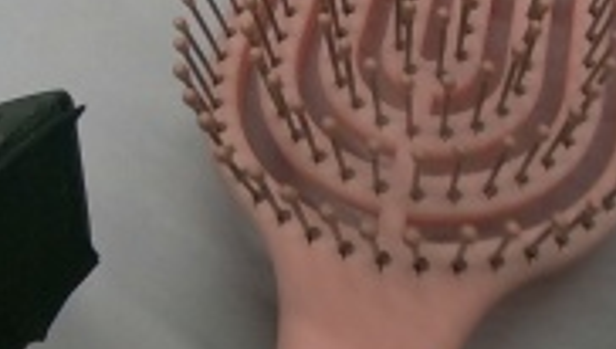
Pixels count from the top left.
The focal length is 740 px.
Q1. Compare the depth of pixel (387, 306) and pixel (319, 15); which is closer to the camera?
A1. For pixel (387, 306) versus pixel (319, 15), closer to the camera is pixel (387, 306).

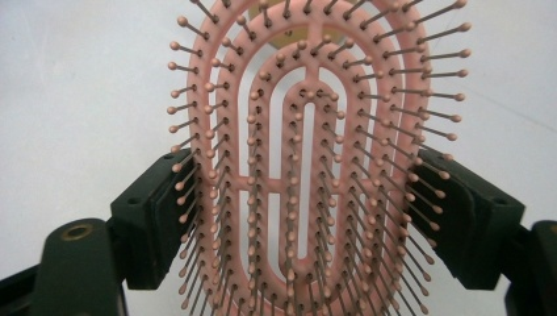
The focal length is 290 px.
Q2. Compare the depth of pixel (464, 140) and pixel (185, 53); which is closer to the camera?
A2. For pixel (464, 140) versus pixel (185, 53), closer to the camera is pixel (464, 140).

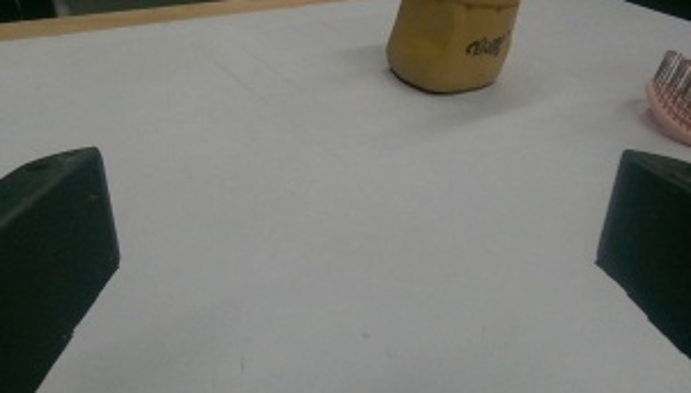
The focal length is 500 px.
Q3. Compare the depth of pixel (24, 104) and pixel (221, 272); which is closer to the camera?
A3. For pixel (24, 104) versus pixel (221, 272), closer to the camera is pixel (221, 272).

